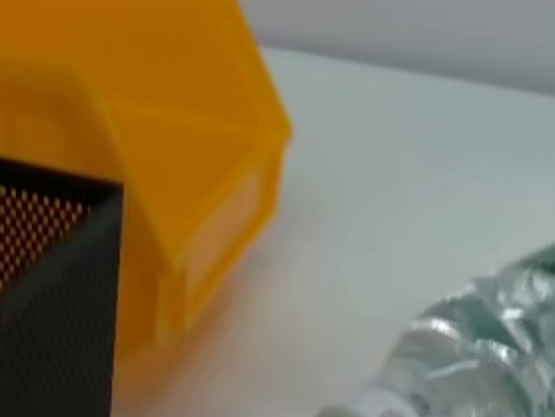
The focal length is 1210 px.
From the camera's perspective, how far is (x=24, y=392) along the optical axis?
274 mm

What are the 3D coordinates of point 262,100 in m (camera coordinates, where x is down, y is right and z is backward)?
(-0.043, -0.006, -0.485)

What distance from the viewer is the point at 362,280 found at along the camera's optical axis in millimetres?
515

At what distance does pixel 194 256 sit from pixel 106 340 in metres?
0.086

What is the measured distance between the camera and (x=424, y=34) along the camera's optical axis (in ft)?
2.632

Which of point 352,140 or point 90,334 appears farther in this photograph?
point 352,140

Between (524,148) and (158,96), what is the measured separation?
0.856ft

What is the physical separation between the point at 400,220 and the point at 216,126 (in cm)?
12.1

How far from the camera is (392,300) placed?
0.501 metres

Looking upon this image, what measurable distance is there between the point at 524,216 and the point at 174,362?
22.3cm

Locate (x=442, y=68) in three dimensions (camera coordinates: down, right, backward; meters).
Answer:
(-0.093, 0.109, -0.807)

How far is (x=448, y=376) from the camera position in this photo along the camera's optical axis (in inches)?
14.28

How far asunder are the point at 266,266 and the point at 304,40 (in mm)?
336

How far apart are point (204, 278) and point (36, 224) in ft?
0.362

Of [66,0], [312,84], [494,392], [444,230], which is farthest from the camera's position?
[312,84]

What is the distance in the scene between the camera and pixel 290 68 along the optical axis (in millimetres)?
774

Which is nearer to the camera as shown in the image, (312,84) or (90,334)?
(90,334)

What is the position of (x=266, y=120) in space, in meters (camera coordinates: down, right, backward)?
(-0.035, -0.004, -0.486)

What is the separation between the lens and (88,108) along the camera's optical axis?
14.22 inches

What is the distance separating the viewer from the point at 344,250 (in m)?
0.539

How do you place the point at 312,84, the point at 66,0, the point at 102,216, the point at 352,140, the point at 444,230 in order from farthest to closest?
the point at 312,84 > the point at 352,140 > the point at 444,230 > the point at 66,0 > the point at 102,216

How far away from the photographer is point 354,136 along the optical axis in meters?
0.673
